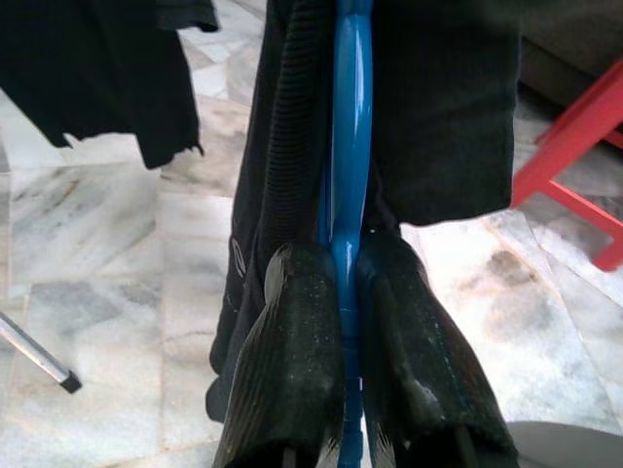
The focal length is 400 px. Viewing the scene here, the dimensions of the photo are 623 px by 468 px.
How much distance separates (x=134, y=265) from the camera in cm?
86.6

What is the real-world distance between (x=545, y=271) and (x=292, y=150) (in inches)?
42.84

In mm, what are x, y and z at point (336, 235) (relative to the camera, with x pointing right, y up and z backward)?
(5, 0, -92)

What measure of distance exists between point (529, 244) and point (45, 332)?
3.769ft

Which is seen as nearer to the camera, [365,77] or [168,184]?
[365,77]

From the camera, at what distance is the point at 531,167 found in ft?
3.293

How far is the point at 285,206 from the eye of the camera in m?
0.110

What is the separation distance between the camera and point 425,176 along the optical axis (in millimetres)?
122

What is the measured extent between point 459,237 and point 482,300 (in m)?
0.175

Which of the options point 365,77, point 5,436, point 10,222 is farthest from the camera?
point 10,222

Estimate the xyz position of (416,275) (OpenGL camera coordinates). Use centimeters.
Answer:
(1.9, -0.8, -7.6)

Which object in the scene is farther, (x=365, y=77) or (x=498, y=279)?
(x=498, y=279)

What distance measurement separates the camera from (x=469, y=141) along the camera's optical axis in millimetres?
116

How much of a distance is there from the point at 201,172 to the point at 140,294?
348 mm

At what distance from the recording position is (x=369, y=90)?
84 mm

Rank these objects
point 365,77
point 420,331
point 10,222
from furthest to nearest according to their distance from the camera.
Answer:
1. point 10,222
2. point 365,77
3. point 420,331

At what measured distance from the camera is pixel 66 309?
31.58 inches

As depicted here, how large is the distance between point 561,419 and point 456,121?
0.943 metres

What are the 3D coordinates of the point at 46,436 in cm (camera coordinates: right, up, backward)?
(-47.3, -35.5, -68.7)

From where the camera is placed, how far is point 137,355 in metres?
0.774

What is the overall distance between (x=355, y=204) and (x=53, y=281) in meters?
0.937

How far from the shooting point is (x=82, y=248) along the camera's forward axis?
87.3 cm

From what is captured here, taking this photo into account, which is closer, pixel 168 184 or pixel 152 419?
pixel 152 419
